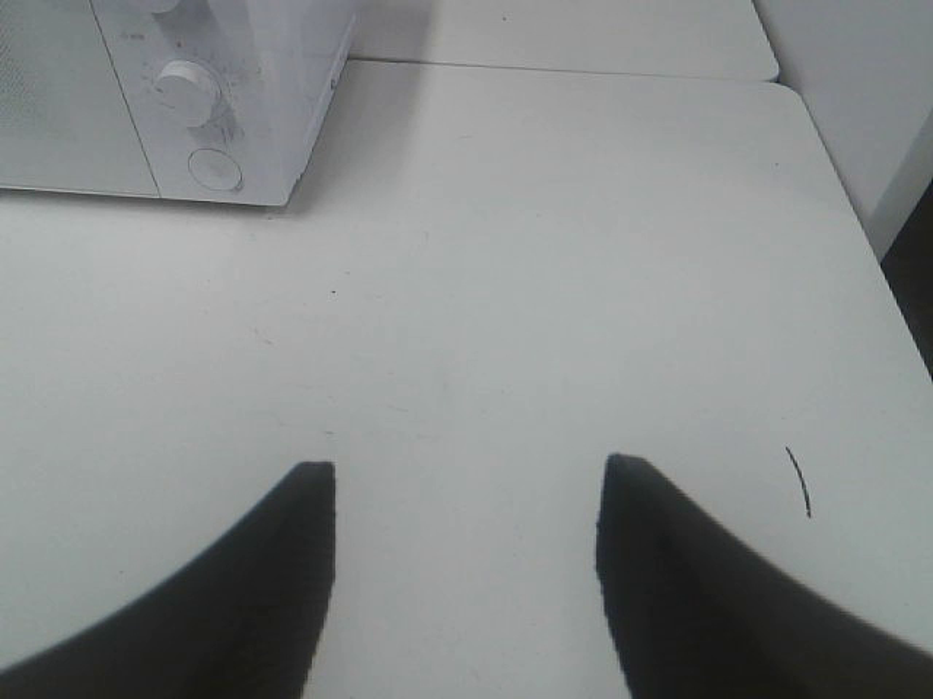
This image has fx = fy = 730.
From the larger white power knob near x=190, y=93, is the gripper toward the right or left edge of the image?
Right
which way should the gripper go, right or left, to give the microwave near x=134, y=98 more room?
Right
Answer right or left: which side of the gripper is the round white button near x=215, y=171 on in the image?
Left
